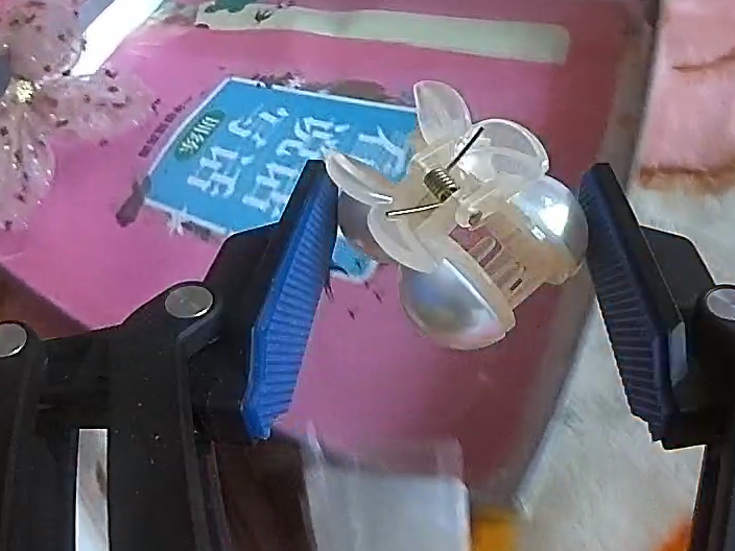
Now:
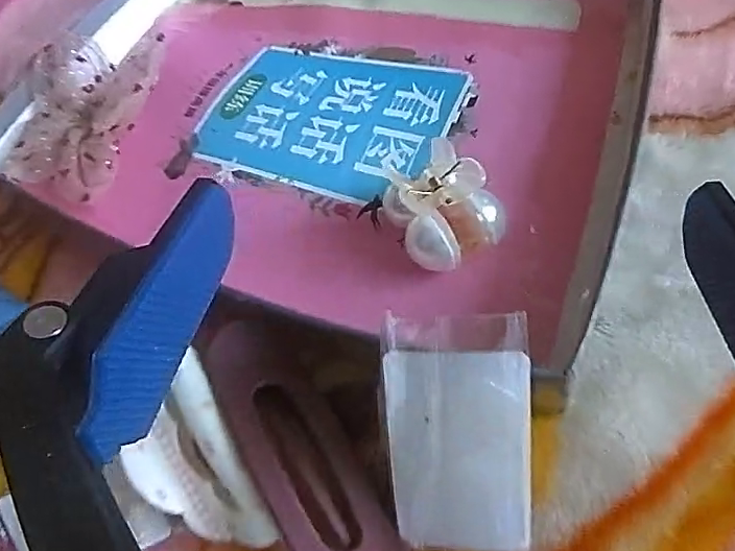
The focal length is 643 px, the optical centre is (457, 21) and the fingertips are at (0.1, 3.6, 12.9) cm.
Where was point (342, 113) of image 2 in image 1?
[300, 159]
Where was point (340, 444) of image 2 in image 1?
[273, 535]
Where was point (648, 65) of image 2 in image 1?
[642, 107]
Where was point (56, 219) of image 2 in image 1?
out of view
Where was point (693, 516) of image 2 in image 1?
out of view
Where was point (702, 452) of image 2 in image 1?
out of view
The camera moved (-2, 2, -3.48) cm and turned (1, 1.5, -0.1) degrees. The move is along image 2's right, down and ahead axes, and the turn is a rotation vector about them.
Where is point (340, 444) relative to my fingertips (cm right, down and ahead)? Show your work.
In image 1: (273, 535)
Lens distortion: too large to triangulate
Depth ≈ 16.6 cm
Right of the camera ≈ -3.6 cm
Down from the camera ≈ 13.1 cm
From the fingertips = (right, down, depth) − fingertips = (-3.6, 13.1, 16.6) − (0.1, 3.6, 12.9) = (-3.7, 9.5, 3.7) cm
If I closed now, would that point be between the fingertips? no
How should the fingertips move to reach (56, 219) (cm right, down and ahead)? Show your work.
In image 1: out of view, so can't triangulate
Depth ≈ 22.8 cm
Right of the camera ≈ -17.3 cm
Down from the camera ≈ 8.5 cm
From the fingertips = (right, down, depth) − fingertips = (-17.3, 8.5, 22.8) − (0.1, 3.6, 12.9) = (-17.4, 4.9, 9.9) cm
If I closed now, would that point be between the fingertips? no
